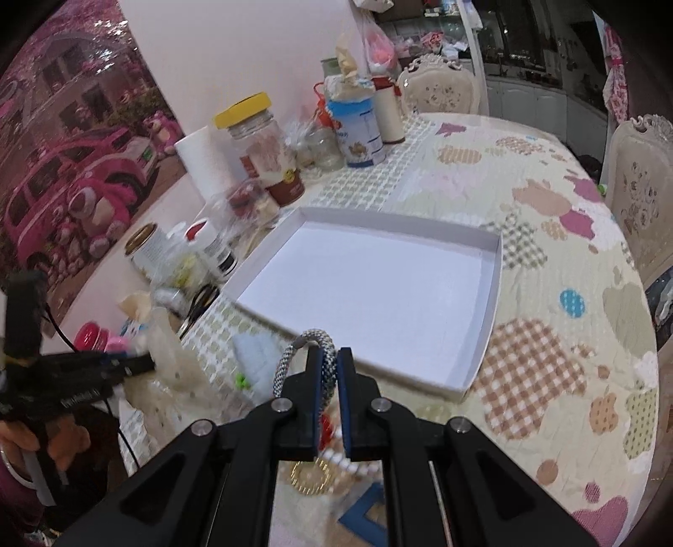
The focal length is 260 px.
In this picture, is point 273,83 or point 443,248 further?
point 273,83

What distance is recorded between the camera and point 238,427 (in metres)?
0.067

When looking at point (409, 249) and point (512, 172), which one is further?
point (512, 172)

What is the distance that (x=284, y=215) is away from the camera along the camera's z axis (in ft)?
1.666

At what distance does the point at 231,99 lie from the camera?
0.486 meters

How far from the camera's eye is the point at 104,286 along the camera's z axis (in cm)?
35.9

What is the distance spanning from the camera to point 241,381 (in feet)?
0.930

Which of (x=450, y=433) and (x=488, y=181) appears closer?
(x=450, y=433)

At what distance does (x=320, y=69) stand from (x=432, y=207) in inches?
30.41

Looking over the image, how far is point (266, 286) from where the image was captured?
1.247 ft

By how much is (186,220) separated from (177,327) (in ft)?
0.820

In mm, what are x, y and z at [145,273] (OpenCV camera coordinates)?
(-328, -26, 390)

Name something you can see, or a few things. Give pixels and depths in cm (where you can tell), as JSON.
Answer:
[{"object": "yellow-lidded jar", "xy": [257, 139], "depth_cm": 43.5}, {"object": "paper towel roll", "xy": [202, 158], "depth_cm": 43.2}, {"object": "gold coil ring", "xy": [311, 476]}, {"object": "blue-and-white can", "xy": [358, 131], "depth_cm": 48.3}, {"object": "pale blue fluffy hair tie", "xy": [257, 354]}, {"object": "grey-and-white rope hair ring", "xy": [308, 337]}]

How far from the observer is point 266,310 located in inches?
13.61

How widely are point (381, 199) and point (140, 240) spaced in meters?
0.436

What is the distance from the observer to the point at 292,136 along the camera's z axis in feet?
1.929

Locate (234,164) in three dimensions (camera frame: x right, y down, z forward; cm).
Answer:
(-19.7, -26.9, 49.3)

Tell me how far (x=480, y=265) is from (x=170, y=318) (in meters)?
0.470
